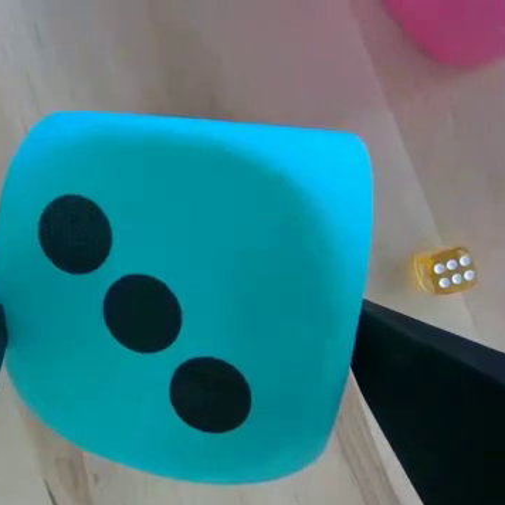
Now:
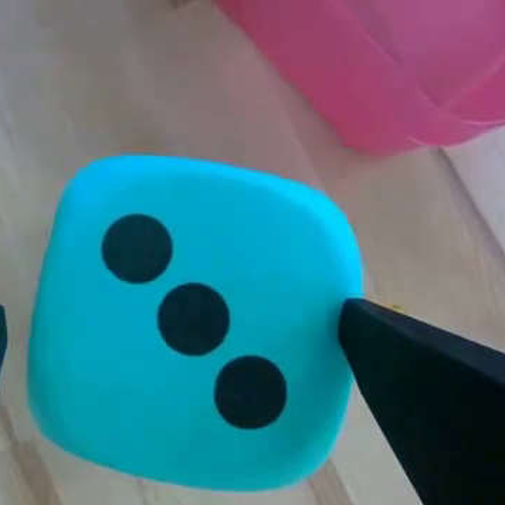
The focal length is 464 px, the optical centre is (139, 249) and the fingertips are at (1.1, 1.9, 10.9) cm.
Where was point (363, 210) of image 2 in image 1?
[437, 134]
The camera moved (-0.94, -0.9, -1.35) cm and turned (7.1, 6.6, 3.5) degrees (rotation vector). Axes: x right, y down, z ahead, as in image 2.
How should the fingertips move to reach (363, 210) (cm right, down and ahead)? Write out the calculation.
Same point in image 1: (437, 134)
Lens distortion: small, but the shift is too small to rely on once the turn is undone
Depth by eye ≈ 18.7 cm
Right of the camera = (x − centre x) × depth ÷ focal length = (363 − 139) × 18.7 ÷ 464 = 9.0 cm
Down from the camera = (y − centre y) × depth ÷ focal length = (210 − 249) × 18.7 ÷ 464 = -1.6 cm
Offset = (right, down, depth) − fingertips = (9.0, -1.6, 18.7) − (1.1, 1.9, 10.9) = (7.9, -3.5, 7.8) cm
Between the fingers? no
